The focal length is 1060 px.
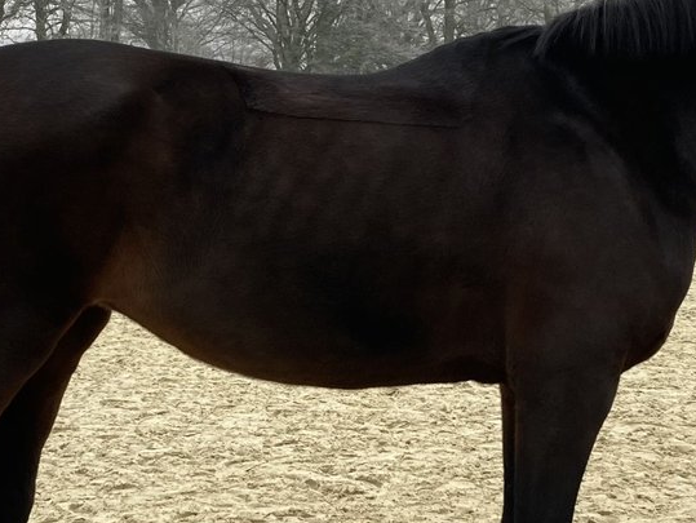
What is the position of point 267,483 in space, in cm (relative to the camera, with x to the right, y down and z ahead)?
(-36, 102, 484)

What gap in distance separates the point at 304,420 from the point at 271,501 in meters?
1.27

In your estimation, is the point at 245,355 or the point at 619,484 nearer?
the point at 245,355

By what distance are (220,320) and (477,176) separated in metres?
0.74

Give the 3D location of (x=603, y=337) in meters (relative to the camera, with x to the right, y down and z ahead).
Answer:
(0.63, 0.19, 2.56)

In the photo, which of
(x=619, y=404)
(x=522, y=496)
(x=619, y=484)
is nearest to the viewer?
(x=522, y=496)

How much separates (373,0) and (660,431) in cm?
1529

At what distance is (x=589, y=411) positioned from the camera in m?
2.56

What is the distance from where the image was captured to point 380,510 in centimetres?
447

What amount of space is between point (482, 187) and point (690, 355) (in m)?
4.90

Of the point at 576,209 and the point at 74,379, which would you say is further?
the point at 74,379

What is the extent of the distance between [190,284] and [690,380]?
15.1ft

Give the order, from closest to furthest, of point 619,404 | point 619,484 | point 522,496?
1. point 522,496
2. point 619,484
3. point 619,404

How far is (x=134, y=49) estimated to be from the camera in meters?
2.92

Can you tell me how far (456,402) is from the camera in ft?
20.5

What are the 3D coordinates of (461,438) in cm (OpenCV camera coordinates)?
(60, 93, 549)

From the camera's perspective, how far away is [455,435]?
5.54m

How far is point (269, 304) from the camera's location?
265cm

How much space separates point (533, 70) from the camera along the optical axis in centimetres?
280

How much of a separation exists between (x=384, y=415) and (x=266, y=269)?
3.47 meters

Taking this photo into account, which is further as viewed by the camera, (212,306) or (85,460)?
(85,460)

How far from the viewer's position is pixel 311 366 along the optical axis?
8.87 feet

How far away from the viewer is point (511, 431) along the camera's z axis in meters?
2.93
